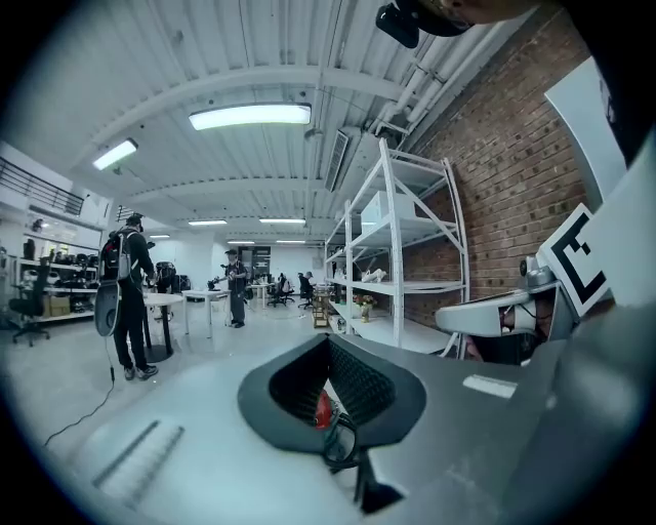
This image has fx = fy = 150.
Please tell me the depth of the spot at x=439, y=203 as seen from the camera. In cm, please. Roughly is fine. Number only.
119
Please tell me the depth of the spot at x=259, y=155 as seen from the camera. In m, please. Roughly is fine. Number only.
2.02
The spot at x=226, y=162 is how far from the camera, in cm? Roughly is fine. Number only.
203
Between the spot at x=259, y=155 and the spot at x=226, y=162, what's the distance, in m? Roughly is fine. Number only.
0.62
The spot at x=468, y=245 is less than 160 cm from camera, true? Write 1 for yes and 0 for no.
1
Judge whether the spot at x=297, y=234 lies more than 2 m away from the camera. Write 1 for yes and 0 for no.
1
